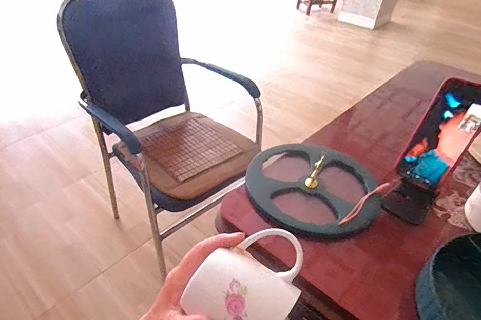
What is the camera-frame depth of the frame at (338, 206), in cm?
59.7
